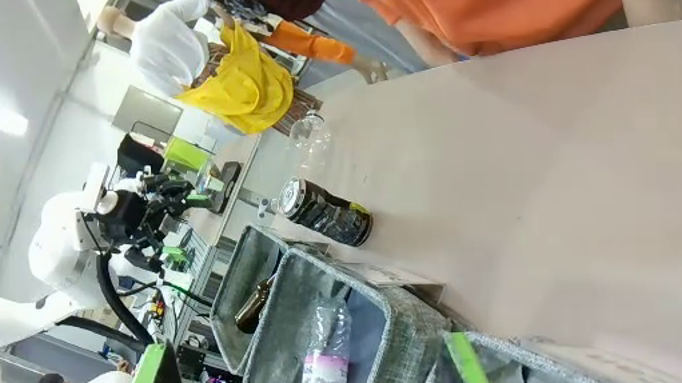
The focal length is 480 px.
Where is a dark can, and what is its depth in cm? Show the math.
Location: (307, 203)
Opposite edges: (282, 192), (369, 233)
Apparent size = √((369 − 282)² + (233 − 192)²) = 96 px
True size ≈ 13.7 cm
Depth = focal length × true size / apparent size = 480 × 13.7 / 96 = 68.5 cm
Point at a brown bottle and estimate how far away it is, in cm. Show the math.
Location: (242, 320)
Opposite edges: (242, 332), (260, 281)
Apparent size = √((260 − 242)² + (332 − 281)²) = 54 px
True size ≈ 10.4 cm
Depth = focal length × true size / apparent size = 480 × 10.4 / 54 = 92.4 cm
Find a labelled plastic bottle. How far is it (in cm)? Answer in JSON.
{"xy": [327, 356], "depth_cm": 57.4}
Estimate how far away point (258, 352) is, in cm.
65.4
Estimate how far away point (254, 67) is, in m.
2.474
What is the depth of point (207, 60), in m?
2.367
